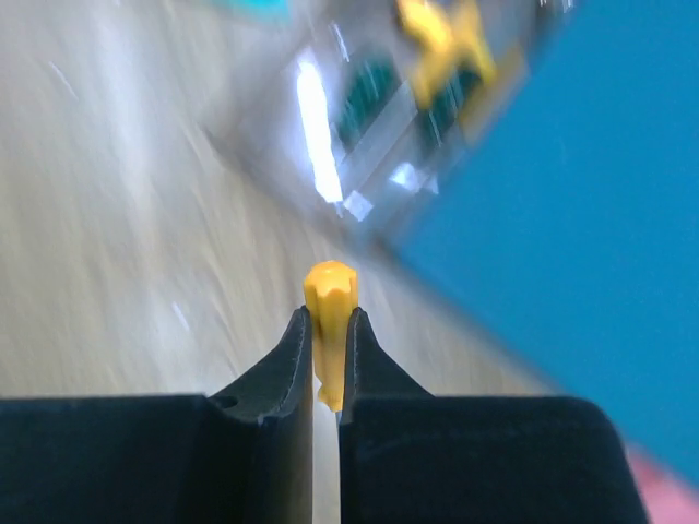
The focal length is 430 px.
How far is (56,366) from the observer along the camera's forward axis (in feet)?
0.980

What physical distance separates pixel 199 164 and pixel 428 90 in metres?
0.178

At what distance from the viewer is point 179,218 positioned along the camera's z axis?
0.304 meters

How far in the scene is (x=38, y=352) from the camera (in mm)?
296

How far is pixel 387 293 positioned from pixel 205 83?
7.90 inches

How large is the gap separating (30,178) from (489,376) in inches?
14.51

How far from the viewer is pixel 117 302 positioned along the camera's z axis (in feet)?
0.991

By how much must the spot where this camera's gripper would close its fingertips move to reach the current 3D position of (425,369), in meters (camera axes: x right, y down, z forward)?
(0.064, 0.064, 0.191)

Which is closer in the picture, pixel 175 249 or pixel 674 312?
pixel 674 312

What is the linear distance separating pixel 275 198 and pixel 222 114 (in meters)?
0.070

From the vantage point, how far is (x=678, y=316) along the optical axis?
0.621 ft

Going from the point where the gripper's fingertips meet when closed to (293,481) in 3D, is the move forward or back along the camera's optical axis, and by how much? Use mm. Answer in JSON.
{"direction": "back", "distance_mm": 91}

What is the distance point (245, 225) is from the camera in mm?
312

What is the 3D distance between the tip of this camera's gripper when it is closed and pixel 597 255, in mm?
119

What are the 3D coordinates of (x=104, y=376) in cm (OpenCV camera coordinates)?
(-17.8, 8.0, 30.4)

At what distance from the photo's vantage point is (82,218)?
29.5 cm

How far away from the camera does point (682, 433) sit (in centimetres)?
19.3

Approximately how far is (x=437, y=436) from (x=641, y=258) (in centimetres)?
19.5

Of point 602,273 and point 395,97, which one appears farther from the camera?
point 395,97

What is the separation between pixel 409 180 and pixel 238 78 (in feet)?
0.471

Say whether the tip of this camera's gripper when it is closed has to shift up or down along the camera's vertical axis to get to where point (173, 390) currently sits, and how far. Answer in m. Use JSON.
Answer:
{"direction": "down", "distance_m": 0.073}

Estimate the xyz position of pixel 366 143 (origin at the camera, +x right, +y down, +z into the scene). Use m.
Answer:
(0.010, -0.090, 0.320)

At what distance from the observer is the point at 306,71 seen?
31.0 cm

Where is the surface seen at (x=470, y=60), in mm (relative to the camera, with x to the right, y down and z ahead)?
(89, -155, 324)

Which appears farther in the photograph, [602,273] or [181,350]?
[181,350]
